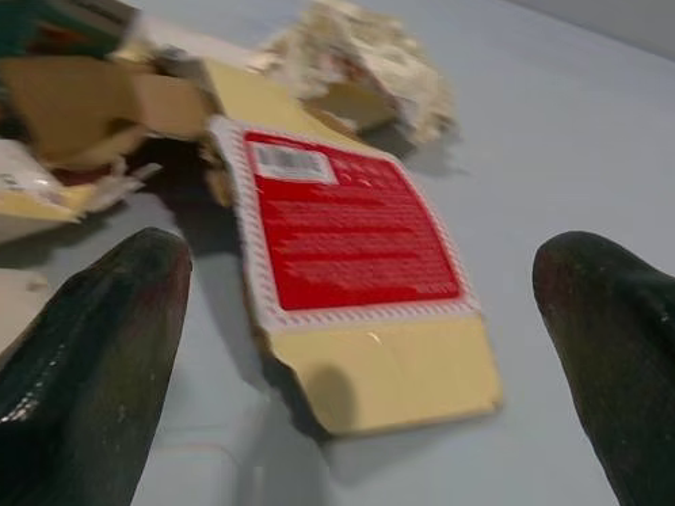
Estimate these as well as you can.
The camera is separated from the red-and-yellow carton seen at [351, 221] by 20.2 centimetres.
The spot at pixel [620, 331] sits 7.7 centimetres from the camera.
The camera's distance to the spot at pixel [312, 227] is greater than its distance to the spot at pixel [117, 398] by 12.3 centimetres.
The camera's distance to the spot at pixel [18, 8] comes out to 23.1 centimetres.
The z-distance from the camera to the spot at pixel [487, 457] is 17.0 centimetres.
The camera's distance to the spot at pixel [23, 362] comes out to 6.2 centimetres.
